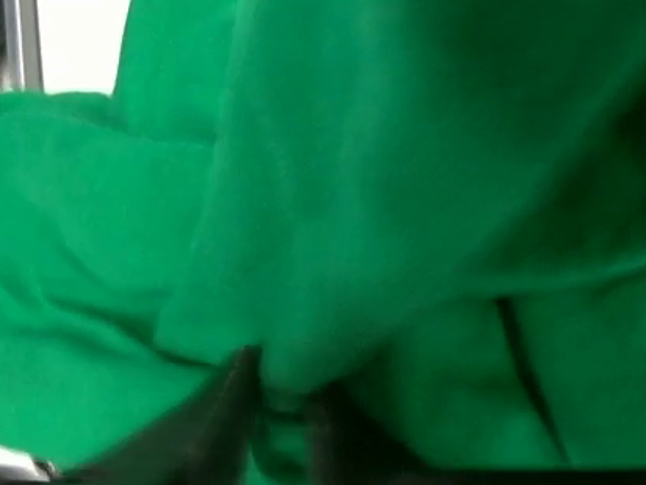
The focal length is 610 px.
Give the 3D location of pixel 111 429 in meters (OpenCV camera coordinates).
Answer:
(-0.066, 0.058, 0.184)

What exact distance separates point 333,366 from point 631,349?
6.5 centimetres

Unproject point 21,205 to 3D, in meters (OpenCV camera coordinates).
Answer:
(-0.104, -0.013, 0.208)

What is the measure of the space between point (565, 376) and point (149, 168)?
126 millimetres

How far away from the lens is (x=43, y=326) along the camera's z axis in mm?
207

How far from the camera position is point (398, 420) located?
14.1 centimetres

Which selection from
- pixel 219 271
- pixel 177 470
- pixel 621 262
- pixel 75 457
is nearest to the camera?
pixel 177 470

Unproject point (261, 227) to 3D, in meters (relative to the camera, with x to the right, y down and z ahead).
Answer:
(-0.014, -0.003, 0.145)

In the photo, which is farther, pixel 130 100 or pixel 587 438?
pixel 130 100

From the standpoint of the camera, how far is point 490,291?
14.0 cm

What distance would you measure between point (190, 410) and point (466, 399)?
0.070 meters

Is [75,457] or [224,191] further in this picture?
[75,457]

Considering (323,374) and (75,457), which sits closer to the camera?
(323,374)

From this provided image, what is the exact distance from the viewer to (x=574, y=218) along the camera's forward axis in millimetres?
132

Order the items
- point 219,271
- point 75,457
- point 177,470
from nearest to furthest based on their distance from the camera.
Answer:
point 177,470 → point 219,271 → point 75,457

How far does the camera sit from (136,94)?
203 millimetres

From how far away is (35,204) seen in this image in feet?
0.669

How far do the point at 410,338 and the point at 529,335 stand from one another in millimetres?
27

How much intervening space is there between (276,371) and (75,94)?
0.488ft

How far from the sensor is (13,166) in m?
0.211

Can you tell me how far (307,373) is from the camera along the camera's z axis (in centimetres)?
13.4

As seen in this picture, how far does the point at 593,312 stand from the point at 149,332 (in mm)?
123

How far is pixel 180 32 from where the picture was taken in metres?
0.199
